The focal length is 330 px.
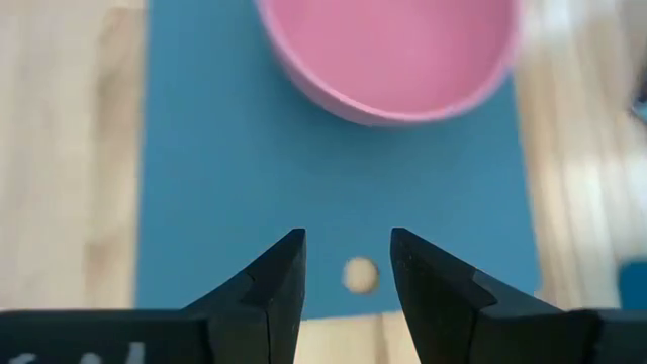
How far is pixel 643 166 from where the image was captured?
0.299m

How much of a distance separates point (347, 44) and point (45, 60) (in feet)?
0.645

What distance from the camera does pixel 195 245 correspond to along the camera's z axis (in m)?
0.208

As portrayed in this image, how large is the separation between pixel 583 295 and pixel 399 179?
0.184 meters

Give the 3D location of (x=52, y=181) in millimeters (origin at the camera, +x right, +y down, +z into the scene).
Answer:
(-164, -2, 197)

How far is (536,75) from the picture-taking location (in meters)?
0.288

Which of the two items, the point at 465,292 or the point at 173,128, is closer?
the point at 465,292

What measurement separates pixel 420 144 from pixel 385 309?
0.404 feet

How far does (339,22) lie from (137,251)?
0.679ft

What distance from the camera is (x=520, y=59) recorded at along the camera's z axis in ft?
0.939

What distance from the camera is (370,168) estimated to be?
9.36 inches

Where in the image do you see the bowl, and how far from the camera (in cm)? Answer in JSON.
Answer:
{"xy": [389, 51], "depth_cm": 23.5}

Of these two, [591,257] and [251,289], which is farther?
[591,257]

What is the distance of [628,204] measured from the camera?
0.948 feet

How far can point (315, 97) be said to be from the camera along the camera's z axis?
17.7 cm

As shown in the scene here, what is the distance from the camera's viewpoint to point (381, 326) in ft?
0.744

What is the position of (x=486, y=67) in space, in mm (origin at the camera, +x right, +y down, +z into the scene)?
(100, -71, 197)

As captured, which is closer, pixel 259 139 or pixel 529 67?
pixel 259 139
